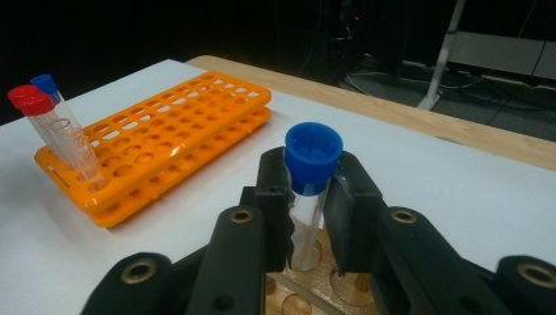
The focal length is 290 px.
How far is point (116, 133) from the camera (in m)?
0.342
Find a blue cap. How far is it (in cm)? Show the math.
Position in the image: (314, 141)
Edge pixels: (285, 158), (337, 158)
Apparent size = 337 - 285 = 52 px
Physical size: about 1.3 cm
Distance from the camera = focal length * physical size / apparent size = 290 * 1.3 / 52 = 7.2 cm
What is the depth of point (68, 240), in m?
0.260
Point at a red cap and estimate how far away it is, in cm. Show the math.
Position in the image: (36, 104)
Edge pixels: (33, 95), (39, 115)
Apparent size = sqrt((39 - 33)^2 + (115 - 95)^2) = 21 px
Physical size: about 1.7 cm
Distance from the camera = focal length * physical size / apparent size = 290 * 1.7 / 21 = 23.5 cm
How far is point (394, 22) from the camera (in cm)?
156.8
